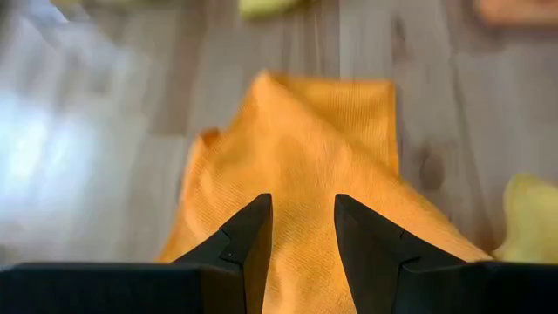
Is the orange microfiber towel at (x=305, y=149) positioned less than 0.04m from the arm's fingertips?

no

